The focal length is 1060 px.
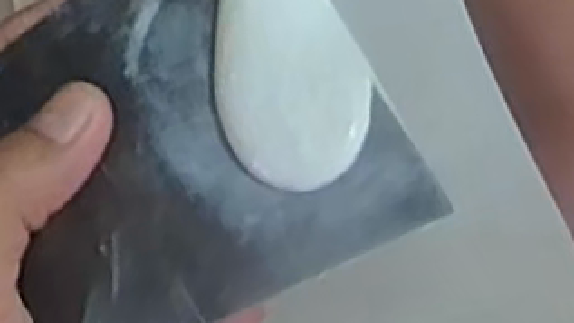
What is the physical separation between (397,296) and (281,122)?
0.771 m

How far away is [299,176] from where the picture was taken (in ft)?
0.770

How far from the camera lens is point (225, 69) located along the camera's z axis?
243 millimetres

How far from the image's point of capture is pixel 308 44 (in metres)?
0.238

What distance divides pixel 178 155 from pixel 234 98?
0.019 meters

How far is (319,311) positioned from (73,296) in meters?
0.768

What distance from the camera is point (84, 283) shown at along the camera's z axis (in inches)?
9.69

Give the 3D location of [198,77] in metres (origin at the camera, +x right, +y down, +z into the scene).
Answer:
(-0.021, -0.020, 0.247)

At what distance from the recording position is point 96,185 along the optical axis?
249mm

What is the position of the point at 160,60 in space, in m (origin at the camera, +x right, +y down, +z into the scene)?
(-0.030, -0.024, 0.250)

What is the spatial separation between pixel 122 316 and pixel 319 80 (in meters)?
0.070

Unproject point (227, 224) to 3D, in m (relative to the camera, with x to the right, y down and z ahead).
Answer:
(-0.013, 0.014, 0.239)

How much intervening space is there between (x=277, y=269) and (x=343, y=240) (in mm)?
16

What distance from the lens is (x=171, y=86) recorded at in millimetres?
249

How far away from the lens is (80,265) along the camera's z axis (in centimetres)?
24.7

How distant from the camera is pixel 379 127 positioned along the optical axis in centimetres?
23.4

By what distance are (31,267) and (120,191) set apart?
2.7 cm

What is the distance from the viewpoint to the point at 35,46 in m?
0.258
